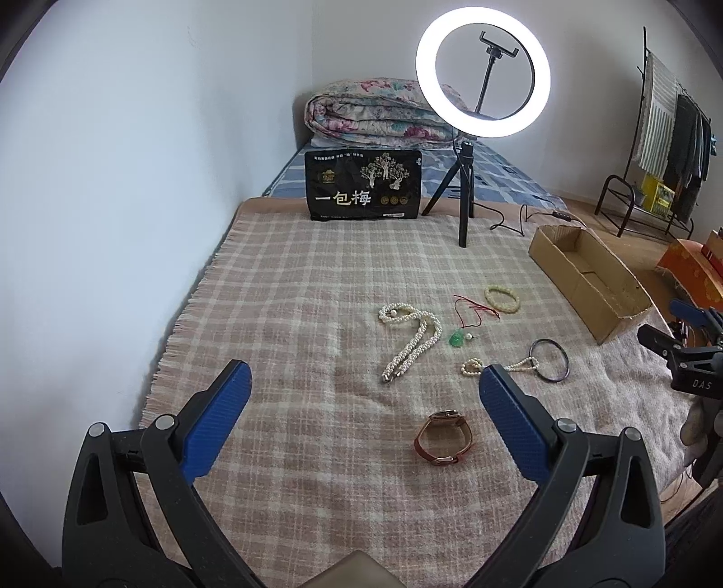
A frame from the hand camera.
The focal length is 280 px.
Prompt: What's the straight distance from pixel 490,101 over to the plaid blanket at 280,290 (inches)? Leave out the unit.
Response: 67.9

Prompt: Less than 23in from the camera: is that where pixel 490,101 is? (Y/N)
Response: N

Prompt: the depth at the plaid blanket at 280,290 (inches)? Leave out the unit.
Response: 15.9

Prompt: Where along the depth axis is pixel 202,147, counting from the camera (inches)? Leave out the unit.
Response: 15.6

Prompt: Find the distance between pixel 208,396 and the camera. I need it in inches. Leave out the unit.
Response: 3.1

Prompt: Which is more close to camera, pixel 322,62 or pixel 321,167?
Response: pixel 321,167

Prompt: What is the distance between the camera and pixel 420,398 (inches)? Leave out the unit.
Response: 11.1

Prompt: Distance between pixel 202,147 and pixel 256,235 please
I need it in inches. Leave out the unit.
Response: 8.3

